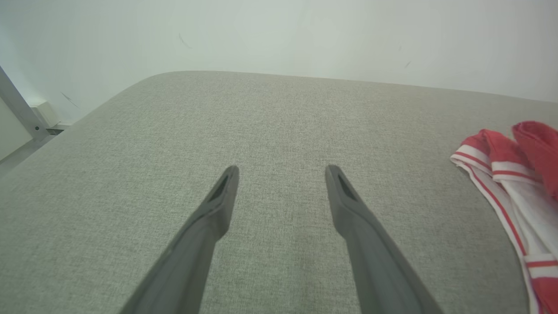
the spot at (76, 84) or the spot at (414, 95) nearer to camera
the spot at (414, 95)

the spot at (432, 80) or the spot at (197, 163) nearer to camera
the spot at (197, 163)

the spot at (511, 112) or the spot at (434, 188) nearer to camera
the spot at (434, 188)

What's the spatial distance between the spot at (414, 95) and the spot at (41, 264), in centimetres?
approximately 48.4 centimetres

